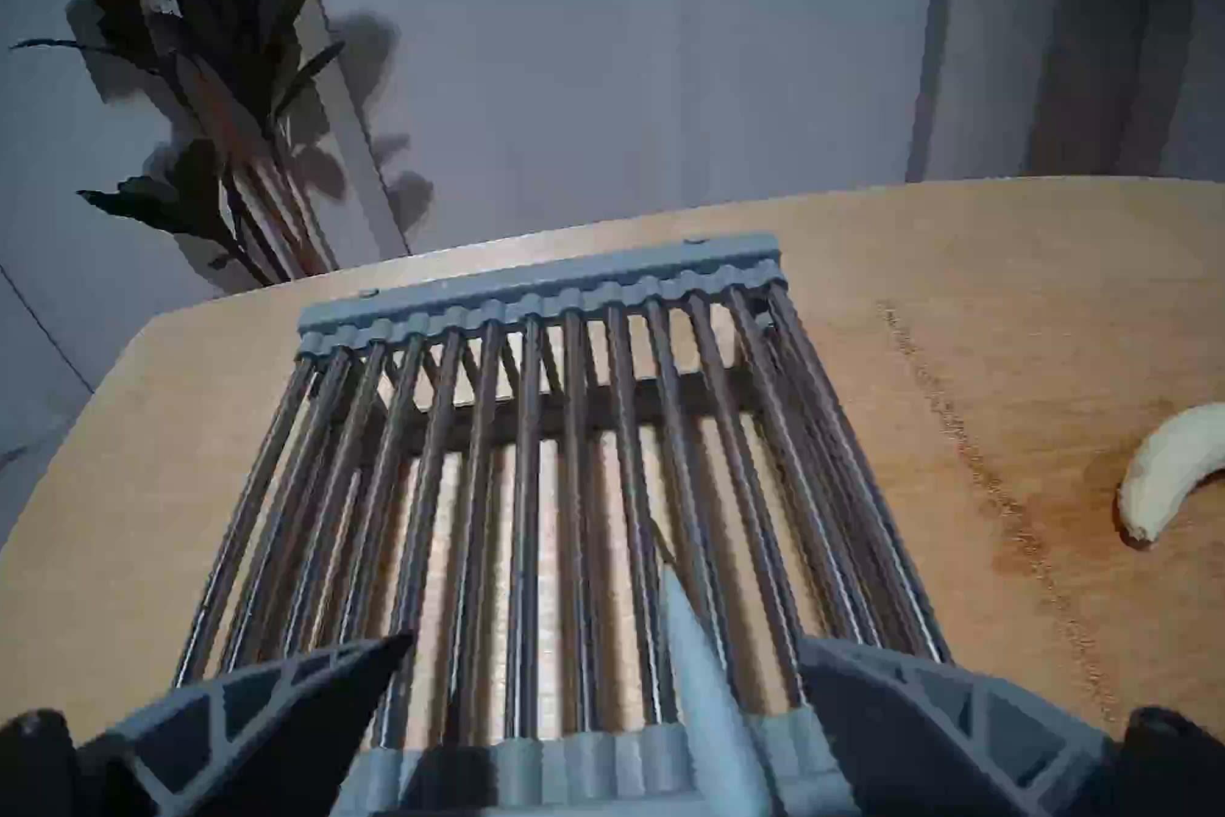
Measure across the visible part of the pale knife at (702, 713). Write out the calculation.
Actual span ≈ 1.1 cm
Edges: (682, 722), (737, 700)
Span in the image = √((737 - 682)² + (722 - 700)²) = 59 px
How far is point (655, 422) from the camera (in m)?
0.30
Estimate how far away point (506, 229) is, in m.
1.58
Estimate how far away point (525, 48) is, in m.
1.25
